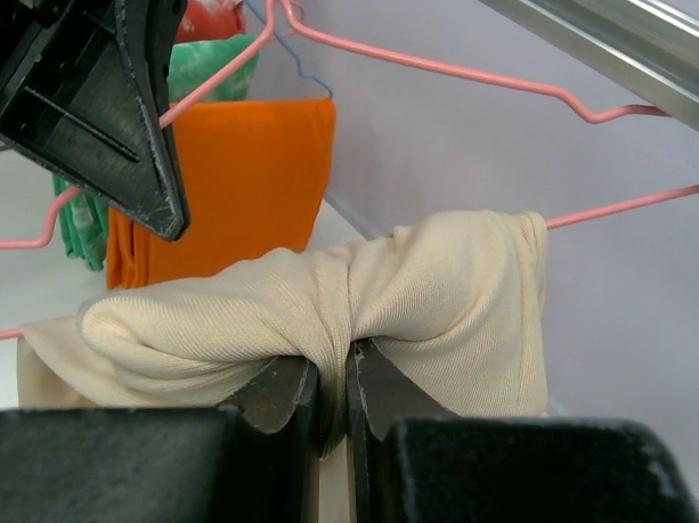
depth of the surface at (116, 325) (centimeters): 10.8
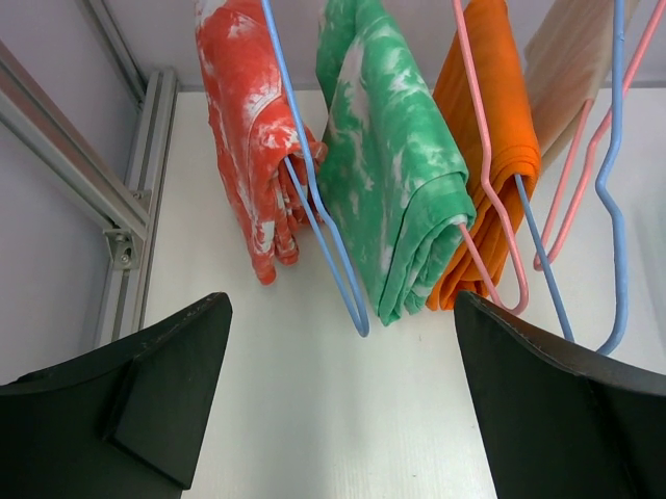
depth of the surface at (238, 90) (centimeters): 32.1
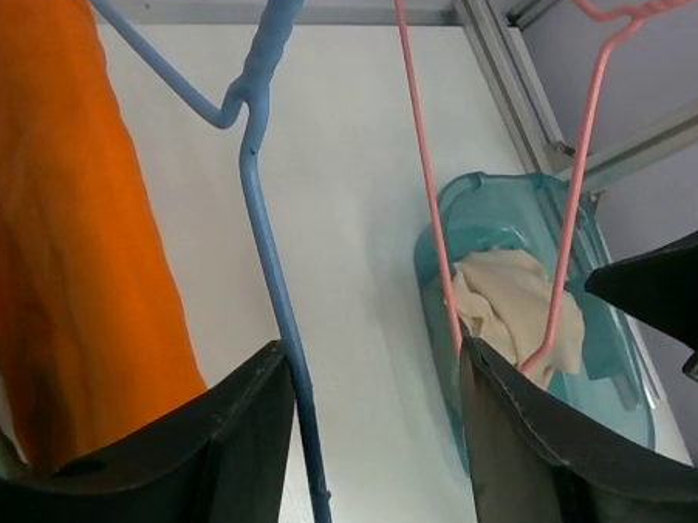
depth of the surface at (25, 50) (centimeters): 25.9
